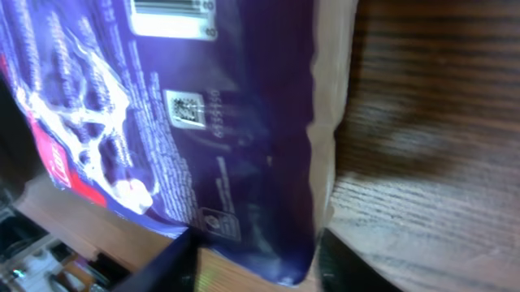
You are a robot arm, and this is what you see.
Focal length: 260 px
> left or right of the gripper, the purple packet at x=179, y=94? Reply in plain English.
It's left for the purple packet at x=179, y=94.
